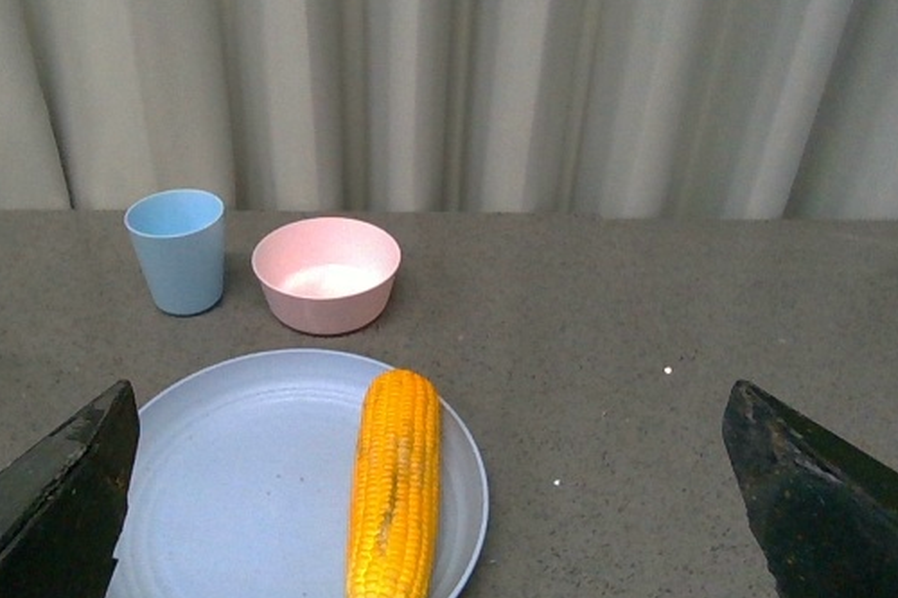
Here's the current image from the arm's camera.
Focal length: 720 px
Projected onto the approach axis, the distance from the fingertips to the corn comes to 0.177 m.
In image space, the end effector points at the corn after moving down.
